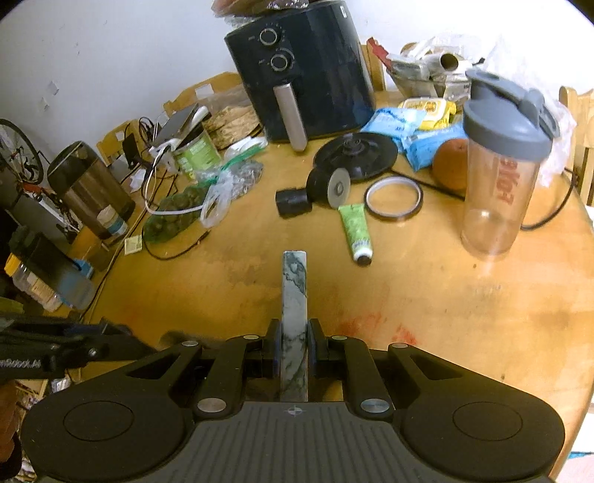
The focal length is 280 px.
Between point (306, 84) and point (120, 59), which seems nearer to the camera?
point (306, 84)

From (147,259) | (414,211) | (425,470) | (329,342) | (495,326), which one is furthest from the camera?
(147,259)

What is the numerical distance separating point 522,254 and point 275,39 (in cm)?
47.4

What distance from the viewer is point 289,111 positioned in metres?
0.422

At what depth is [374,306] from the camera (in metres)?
0.288

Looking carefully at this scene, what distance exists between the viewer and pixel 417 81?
1.290 feet

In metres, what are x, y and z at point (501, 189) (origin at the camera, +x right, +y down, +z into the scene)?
(0.178, -0.066, 0.191)

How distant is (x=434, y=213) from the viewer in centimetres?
33.3

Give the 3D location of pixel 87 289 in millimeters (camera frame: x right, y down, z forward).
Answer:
(-455, 53, 468)

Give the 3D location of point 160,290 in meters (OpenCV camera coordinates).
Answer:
(-0.225, 0.041, 0.410)

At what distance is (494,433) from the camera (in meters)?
0.041

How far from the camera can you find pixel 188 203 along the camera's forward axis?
19.22 inches

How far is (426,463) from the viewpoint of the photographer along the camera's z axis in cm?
3.9

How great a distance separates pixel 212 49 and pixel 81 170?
0.509 m

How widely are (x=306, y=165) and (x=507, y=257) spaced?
14.26 inches

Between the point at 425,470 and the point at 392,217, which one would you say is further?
the point at 392,217

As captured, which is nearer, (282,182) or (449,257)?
(449,257)

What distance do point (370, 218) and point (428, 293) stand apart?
0.135 m

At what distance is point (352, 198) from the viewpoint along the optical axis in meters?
0.396

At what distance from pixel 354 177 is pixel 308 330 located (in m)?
0.331

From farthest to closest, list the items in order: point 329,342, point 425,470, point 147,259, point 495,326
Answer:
point 147,259 → point 495,326 → point 329,342 → point 425,470

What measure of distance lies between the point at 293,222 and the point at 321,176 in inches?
3.20

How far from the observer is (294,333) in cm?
12.5
